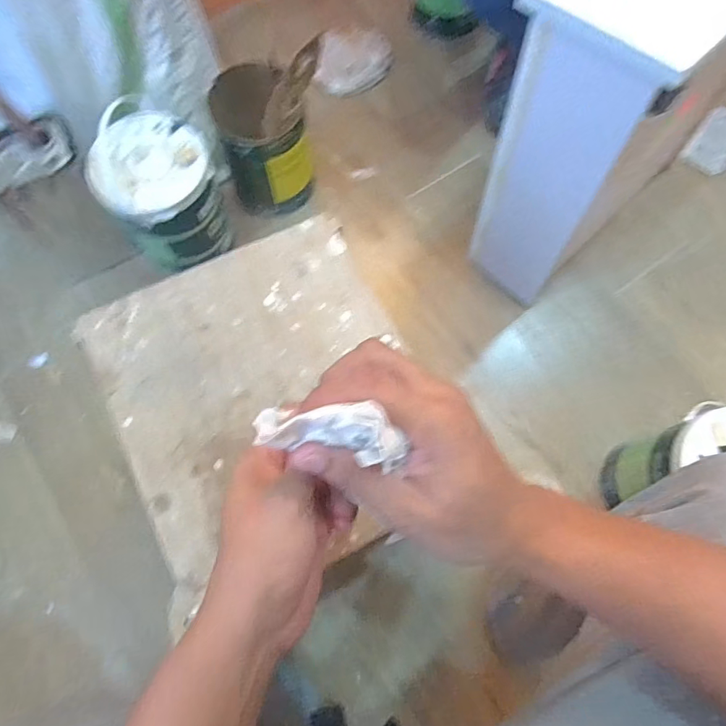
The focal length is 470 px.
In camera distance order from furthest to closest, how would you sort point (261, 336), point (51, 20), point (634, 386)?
point (634, 386)
point (51, 20)
point (261, 336)

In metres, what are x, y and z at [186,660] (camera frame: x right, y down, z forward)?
(-0.086, 0.146, 0.232)

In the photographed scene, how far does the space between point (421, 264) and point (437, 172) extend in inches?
8.64

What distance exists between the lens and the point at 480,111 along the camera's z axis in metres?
1.004

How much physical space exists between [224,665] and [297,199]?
0.858 m

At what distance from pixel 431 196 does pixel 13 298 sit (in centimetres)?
81.9

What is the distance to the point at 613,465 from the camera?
753 mm

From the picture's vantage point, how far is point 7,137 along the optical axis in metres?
0.708

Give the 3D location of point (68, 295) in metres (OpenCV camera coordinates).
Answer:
(-0.536, -0.124, 0.865)

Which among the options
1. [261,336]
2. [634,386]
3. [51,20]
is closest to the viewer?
[261,336]

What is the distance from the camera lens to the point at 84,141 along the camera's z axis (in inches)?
27.67

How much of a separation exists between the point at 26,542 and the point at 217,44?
105.6 centimetres

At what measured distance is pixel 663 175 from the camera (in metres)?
0.975

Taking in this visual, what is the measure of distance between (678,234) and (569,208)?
0.455m

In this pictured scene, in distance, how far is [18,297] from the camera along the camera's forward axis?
0.872 m

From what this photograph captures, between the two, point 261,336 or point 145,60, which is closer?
point 261,336

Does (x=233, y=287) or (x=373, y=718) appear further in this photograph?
(x=373, y=718)

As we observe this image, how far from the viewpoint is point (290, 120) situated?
0.739 metres

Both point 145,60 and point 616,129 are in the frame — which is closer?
point 616,129

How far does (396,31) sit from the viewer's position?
3.487ft

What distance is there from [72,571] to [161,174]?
630 millimetres

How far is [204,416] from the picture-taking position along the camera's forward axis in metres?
0.489

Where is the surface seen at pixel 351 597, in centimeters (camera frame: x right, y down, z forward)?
(-1.7, 35.5, 71.9)
